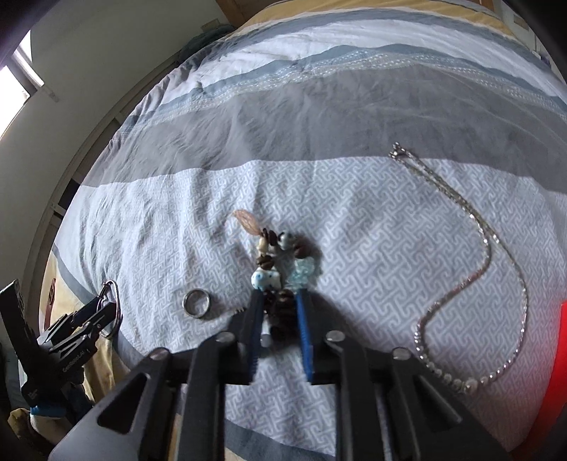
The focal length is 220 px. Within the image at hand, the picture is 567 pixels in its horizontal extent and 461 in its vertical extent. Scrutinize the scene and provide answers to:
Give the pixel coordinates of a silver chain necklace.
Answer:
(471, 276)

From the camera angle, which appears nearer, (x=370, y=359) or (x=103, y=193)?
(x=370, y=359)

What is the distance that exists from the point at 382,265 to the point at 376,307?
0.021 m

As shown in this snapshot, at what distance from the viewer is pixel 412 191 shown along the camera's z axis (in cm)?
10.9

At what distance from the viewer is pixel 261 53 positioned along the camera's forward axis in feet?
1.161

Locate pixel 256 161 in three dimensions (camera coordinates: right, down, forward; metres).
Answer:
(-0.020, -0.062, 0.168)

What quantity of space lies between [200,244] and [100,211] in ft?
0.912

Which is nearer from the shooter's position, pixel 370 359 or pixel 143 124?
pixel 370 359

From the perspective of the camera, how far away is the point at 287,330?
0.102 metres

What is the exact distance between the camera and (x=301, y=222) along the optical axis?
0.417ft

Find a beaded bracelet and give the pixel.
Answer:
[280, 262]

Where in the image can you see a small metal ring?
(196,303)

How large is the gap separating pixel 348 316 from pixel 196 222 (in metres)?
0.131

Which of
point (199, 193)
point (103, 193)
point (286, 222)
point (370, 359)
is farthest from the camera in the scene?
point (103, 193)

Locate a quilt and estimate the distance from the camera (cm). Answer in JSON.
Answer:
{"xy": [354, 248], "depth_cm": 10.8}

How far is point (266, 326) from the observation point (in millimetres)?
108

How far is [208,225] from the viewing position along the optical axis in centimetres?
15.7

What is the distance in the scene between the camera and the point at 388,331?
85 mm

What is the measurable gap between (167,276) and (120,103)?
1.449 m

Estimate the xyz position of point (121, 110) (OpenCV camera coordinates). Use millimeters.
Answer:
(-990, -793, 901)

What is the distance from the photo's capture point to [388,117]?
138mm
